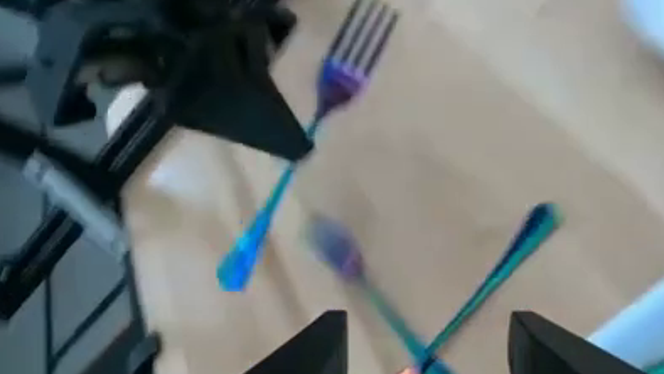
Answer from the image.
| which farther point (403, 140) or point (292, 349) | point (403, 140) |
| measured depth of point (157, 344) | 22 in |
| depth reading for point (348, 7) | 23 in |
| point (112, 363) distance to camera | 93 in |
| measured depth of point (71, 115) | 10 in |
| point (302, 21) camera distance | 24 in |
